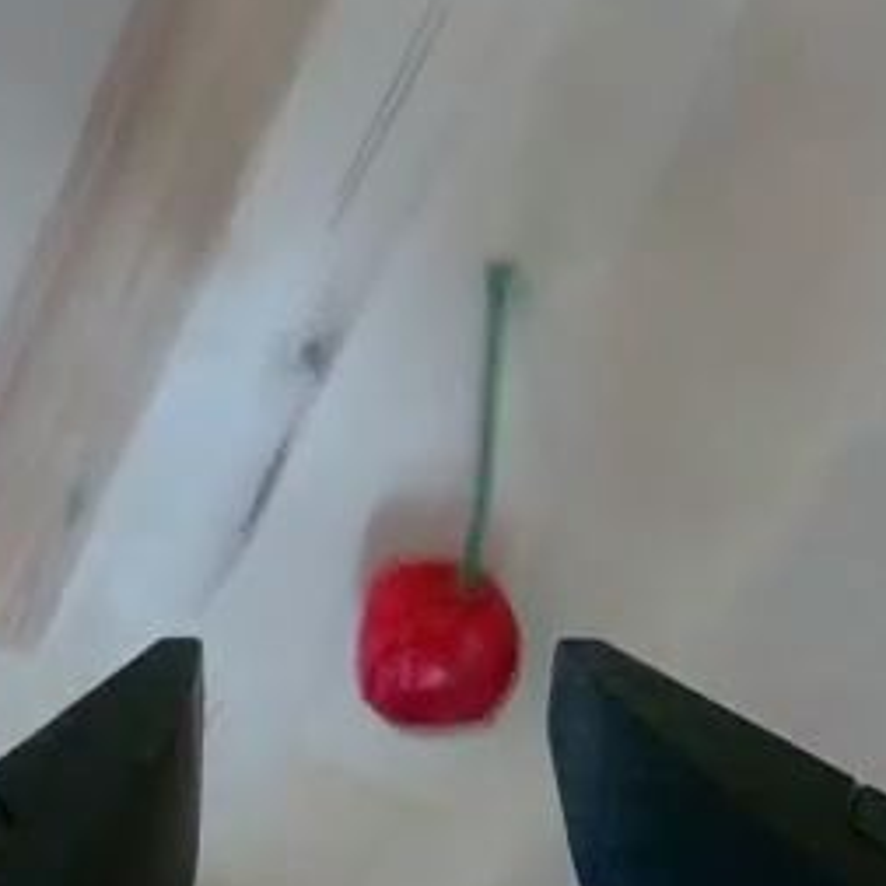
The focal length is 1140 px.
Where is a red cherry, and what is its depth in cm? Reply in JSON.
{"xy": [439, 632], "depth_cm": 14.9}
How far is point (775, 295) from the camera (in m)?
0.140
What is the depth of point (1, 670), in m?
0.174
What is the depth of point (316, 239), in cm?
13.8
